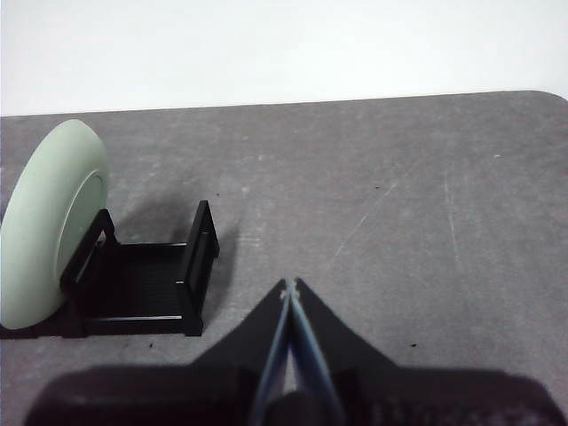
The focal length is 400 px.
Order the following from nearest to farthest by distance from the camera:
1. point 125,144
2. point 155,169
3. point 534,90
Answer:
1. point 155,169
2. point 125,144
3. point 534,90

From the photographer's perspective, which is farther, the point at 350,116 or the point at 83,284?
the point at 350,116

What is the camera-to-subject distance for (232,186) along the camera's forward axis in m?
0.57

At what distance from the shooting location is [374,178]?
56.8cm

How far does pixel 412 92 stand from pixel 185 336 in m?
0.62

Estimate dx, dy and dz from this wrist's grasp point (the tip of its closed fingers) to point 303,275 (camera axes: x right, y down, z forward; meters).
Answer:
(0.012, 0.041, 0.317)

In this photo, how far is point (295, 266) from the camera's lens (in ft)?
1.48

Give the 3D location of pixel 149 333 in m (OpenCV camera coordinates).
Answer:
(-0.138, 0.119, 0.392)

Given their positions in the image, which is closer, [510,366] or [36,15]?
[510,366]

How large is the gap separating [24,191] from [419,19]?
660mm

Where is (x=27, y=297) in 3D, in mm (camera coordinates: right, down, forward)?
(-208, 68, 316)

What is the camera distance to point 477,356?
0.36m

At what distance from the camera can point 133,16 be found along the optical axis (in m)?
0.69

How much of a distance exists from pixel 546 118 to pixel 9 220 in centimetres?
75.3

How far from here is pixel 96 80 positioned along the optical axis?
2.488ft

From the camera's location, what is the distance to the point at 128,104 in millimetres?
786

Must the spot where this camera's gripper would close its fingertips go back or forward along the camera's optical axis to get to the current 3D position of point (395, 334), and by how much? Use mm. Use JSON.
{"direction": "forward", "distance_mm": 255}

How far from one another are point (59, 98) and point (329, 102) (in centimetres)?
52.5

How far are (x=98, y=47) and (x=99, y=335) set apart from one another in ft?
1.81

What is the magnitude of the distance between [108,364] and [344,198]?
1.097 ft

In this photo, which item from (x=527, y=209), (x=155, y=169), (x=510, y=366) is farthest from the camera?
(x=155, y=169)

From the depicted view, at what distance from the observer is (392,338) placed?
37.4 cm

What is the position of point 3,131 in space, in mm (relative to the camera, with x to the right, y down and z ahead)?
(-533, -149, 742)

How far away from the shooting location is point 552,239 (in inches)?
18.02

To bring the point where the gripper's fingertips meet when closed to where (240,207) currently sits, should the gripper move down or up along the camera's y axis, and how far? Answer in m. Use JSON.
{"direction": "up", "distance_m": 0.036}

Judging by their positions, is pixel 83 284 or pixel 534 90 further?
pixel 534 90

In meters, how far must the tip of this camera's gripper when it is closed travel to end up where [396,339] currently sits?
0.28
